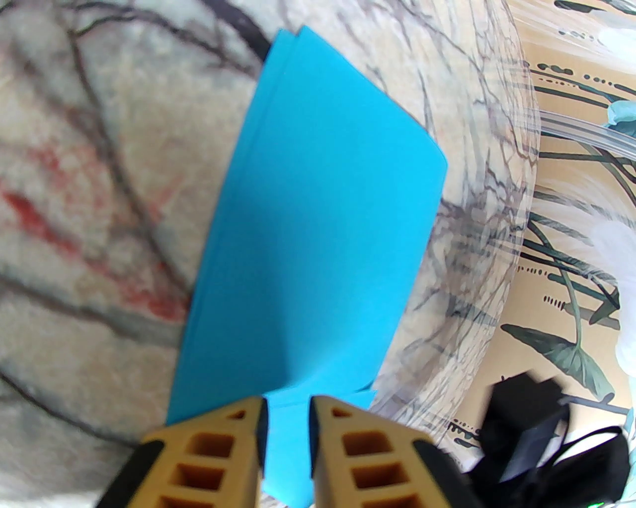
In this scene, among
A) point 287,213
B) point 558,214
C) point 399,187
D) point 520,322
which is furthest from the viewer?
point 520,322

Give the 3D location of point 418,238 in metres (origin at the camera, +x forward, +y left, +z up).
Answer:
(0.128, -0.053, 0.002)

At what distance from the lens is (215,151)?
0.06 m

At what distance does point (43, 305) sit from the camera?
44mm

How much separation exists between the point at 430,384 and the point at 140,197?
26.9 cm

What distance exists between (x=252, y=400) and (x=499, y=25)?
29.2 cm

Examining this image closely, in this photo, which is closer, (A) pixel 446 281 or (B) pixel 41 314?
(B) pixel 41 314

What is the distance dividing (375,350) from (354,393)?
0.069 feet

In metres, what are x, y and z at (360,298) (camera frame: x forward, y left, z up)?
(0.108, -0.024, -0.018)

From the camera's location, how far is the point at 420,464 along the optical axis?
5.1cm

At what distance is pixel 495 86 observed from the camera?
0.574 feet

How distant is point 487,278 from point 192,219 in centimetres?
30.9

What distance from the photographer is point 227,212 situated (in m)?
0.07

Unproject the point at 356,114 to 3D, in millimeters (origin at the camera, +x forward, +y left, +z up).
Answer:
(84, -18, 35)

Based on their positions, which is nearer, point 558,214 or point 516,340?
point 558,214

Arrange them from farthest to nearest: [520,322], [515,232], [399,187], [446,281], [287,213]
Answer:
[520,322], [515,232], [446,281], [399,187], [287,213]

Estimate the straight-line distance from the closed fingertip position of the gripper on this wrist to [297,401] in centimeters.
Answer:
1.6

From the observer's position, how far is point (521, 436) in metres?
0.09

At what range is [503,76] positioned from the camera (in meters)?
0.19

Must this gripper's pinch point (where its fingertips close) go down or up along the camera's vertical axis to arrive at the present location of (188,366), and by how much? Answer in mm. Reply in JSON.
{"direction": "up", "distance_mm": 18}

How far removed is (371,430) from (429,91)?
117 millimetres

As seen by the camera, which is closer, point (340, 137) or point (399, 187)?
point (340, 137)

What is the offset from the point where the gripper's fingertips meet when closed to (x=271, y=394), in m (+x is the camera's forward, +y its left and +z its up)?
(0.000, 0.000, 0.001)

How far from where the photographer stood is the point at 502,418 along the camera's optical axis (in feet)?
0.37

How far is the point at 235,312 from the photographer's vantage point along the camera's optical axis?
2.94 inches

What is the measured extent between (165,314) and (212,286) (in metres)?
0.01

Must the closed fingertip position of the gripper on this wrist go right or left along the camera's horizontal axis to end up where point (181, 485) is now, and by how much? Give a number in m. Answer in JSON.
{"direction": "left", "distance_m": 0.018}
